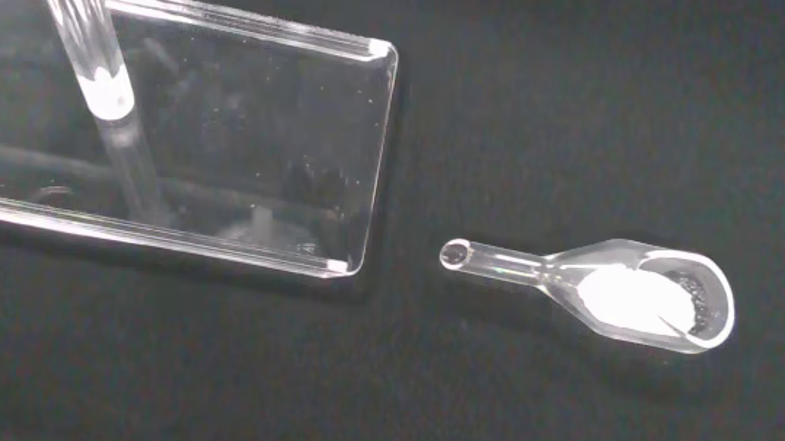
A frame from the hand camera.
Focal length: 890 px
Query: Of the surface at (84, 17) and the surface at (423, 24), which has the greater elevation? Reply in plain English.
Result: The surface at (84, 17) is higher.
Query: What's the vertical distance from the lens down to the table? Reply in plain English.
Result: The camera is at 0.308m.
